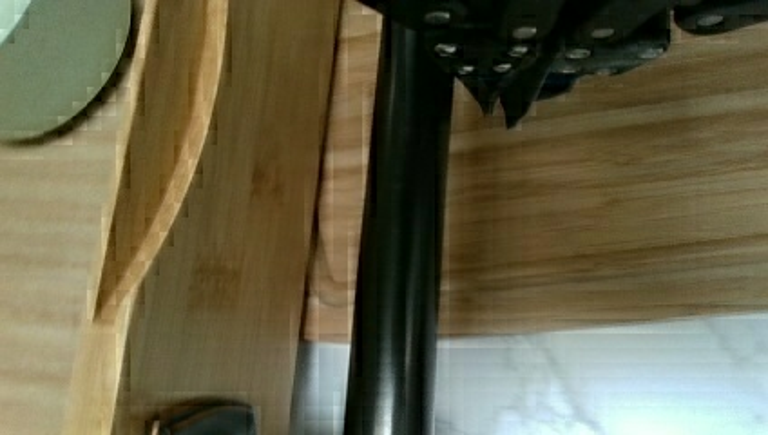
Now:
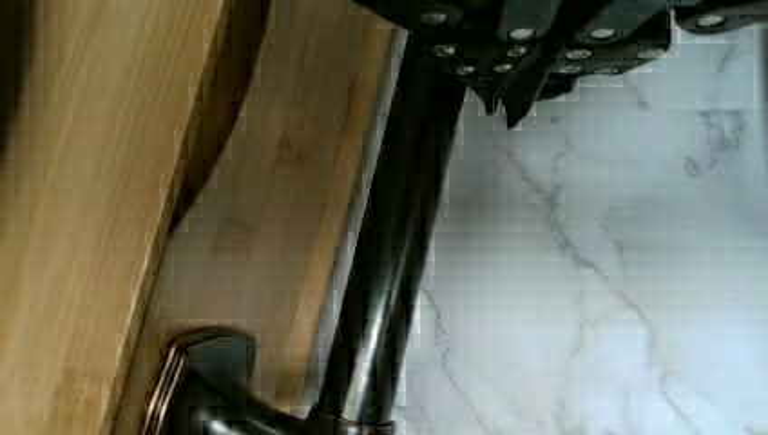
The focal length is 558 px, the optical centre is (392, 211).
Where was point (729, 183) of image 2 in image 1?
hidden
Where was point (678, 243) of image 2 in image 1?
hidden
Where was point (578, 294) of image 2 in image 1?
hidden
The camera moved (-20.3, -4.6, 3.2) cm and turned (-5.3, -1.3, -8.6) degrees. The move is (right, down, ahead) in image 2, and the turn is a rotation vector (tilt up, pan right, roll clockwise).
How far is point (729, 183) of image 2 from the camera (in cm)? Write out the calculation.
Match in image 1: hidden, so can't triangulate
Estimated depth ≈ 22.3 cm
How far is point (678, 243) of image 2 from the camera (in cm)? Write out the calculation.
Match in image 1: hidden, so can't triangulate
Estimated depth ≈ 22.4 cm
